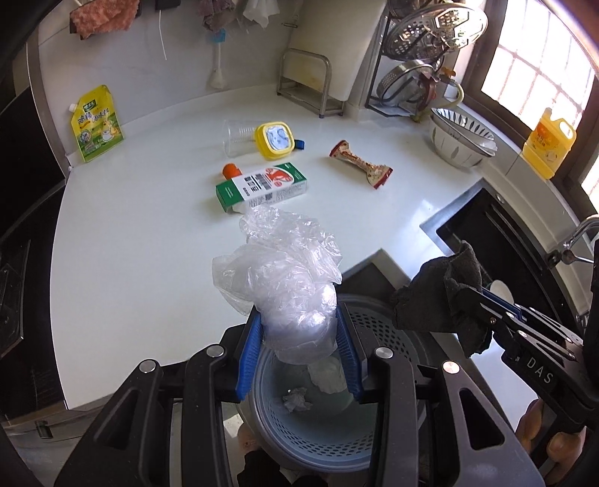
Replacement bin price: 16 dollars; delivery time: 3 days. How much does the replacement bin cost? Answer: The replacement bin costs 16 dollars.
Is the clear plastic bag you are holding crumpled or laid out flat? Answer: The clear plastic bag is crumpled.
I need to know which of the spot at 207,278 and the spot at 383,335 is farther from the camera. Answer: spot at 383,335
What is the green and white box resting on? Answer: The green and white box is resting on the white countertop.
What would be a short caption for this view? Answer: Clearing a kitchen counter
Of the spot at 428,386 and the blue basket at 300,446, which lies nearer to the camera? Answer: spot at 428,386
